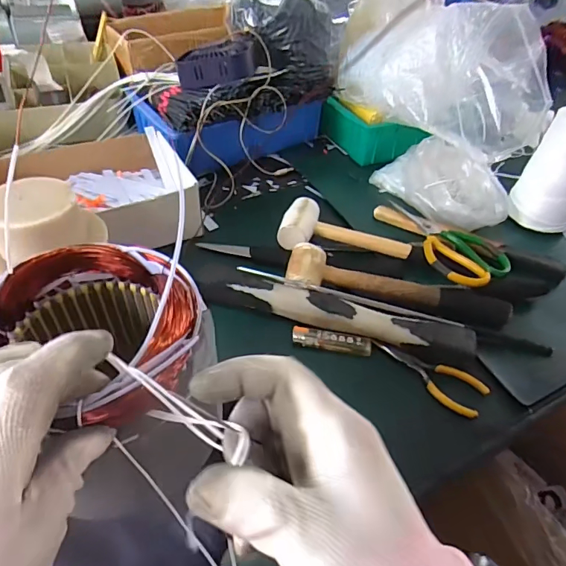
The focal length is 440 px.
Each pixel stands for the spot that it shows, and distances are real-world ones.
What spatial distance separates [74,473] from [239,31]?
2.381 ft

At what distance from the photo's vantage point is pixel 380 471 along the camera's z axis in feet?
0.60

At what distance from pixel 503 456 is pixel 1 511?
123.6cm

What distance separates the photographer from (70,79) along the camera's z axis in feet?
2.51

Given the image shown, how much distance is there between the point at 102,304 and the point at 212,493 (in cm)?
21.6

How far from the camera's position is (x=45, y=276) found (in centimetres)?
30.2

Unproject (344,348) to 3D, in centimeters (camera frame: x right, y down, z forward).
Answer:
(6.6, 7.0, 47.4)

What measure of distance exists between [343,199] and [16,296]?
49.9 centimetres

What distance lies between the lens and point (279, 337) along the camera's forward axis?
1.594 feet

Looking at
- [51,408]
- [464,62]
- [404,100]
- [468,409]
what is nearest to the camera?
[51,408]

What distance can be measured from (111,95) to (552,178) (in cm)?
70.4

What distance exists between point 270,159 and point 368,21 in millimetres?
366

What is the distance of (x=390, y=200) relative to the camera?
66.7 centimetres

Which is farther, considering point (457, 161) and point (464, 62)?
point (457, 161)

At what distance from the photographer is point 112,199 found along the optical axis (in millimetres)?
604

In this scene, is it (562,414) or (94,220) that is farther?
(562,414)

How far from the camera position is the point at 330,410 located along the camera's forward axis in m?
0.19

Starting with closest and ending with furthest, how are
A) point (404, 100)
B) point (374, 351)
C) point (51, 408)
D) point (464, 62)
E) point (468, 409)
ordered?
point (51, 408) → point (468, 409) → point (374, 351) → point (464, 62) → point (404, 100)

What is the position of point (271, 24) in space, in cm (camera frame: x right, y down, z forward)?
(-1.9, -42.1, 71.4)

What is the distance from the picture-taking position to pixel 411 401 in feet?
1.48

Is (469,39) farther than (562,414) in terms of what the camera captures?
No

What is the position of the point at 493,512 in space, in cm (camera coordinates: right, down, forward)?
(33.0, 36.0, 69.0)

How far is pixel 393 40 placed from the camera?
2.235ft
